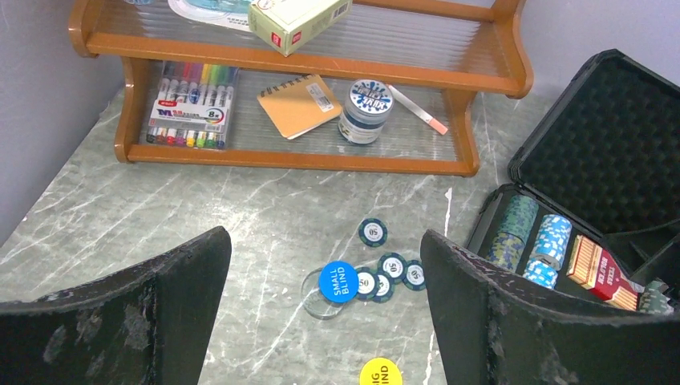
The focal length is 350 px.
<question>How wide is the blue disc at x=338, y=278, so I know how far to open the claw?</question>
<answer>about 0.049 metres</answer>
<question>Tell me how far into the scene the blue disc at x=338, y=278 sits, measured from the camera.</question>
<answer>about 0.421 metres</answer>
